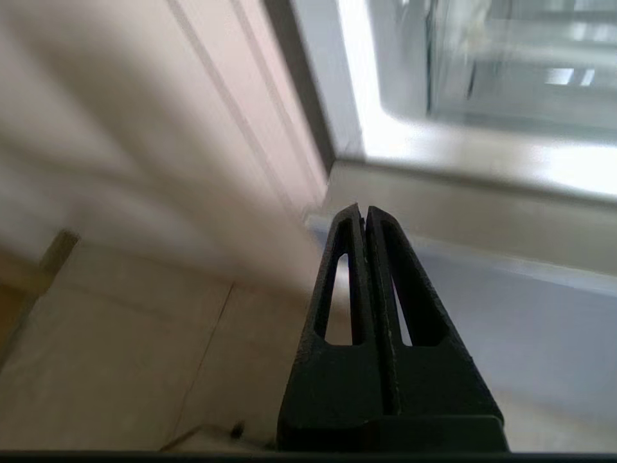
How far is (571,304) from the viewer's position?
1.029 feet

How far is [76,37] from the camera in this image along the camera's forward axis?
0.35 meters

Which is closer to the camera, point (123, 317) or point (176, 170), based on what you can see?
point (176, 170)

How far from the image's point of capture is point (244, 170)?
0.47m

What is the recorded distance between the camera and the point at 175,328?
1173 millimetres

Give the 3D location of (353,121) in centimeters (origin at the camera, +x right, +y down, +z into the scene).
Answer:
(3.4, -8.2, 31.3)

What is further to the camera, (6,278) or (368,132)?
(6,278)

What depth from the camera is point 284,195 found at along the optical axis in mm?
494

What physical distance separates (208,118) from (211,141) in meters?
0.04

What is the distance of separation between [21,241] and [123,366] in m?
0.46

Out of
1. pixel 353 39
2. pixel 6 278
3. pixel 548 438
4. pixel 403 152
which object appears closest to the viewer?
pixel 353 39

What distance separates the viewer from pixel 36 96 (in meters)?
0.47

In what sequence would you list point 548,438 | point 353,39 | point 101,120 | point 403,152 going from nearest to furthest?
point 353,39
point 403,152
point 101,120
point 548,438

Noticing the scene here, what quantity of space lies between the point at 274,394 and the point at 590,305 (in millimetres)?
861

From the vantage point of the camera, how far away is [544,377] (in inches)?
21.76

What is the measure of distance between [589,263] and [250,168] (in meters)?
0.32

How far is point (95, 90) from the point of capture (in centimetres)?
41.6

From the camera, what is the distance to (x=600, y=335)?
13.86 inches

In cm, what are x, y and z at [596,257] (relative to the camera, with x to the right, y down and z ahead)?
(20.2, 1.8, 28.6)

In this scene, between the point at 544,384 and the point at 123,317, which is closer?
the point at 544,384

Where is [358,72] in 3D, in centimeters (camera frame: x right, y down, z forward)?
(3.2, -10.2, 27.0)

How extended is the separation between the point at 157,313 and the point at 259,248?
62.2 cm

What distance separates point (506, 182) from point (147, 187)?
49.2cm
